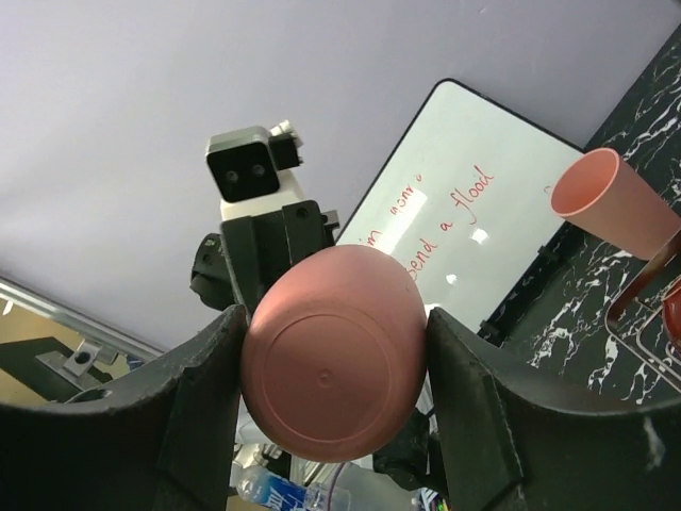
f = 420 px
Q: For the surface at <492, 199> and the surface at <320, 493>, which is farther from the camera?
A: the surface at <320, 493>
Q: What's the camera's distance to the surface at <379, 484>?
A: 73.2 centimeters
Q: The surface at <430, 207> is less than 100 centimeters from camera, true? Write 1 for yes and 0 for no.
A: 1
